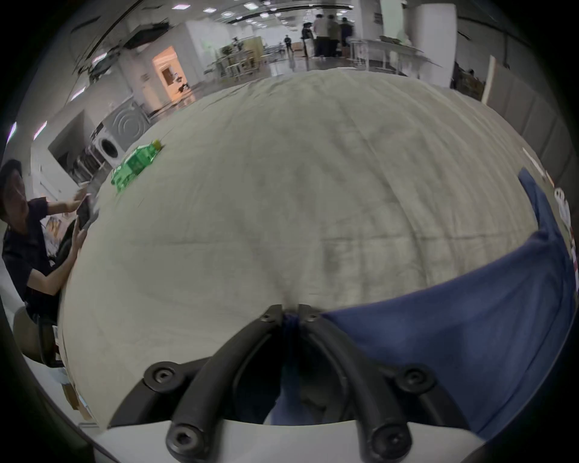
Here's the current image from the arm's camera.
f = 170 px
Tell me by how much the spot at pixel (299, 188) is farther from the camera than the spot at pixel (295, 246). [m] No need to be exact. 0.03 meters
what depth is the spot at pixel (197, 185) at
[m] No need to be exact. 0.20 meters
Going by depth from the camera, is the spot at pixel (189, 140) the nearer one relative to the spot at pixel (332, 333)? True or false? false
